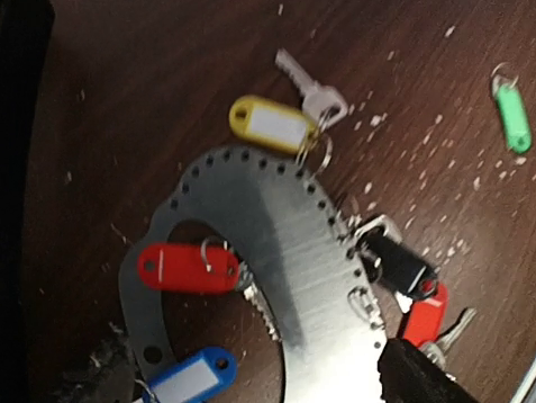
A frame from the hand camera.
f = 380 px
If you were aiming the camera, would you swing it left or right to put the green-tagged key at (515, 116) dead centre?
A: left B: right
B: right
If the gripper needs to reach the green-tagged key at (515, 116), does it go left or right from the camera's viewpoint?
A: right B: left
A: right
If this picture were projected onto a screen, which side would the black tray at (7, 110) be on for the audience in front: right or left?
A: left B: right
A: left
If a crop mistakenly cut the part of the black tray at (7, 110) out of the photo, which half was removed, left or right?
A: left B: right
A: left
